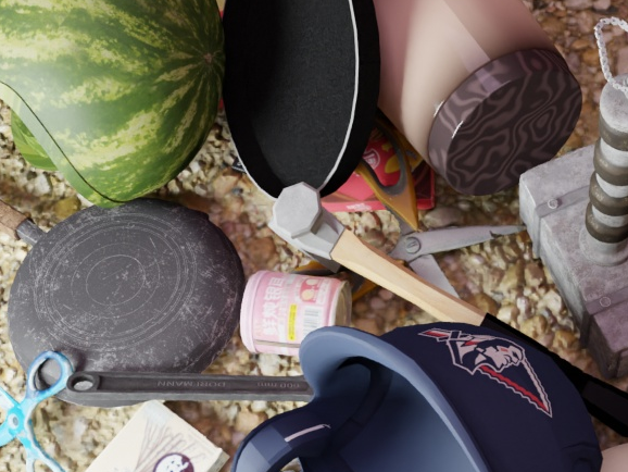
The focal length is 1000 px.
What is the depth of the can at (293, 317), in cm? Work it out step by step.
Opposite edges: (240, 312), (350, 312)
Actual size ≈ 8.9 cm
Size in the image = 350 − 240 = 110 px
Distance from the camera = focal length × actual size ÷ size in the image = 1000 × 8.9 ÷ 110 = 80.9 cm
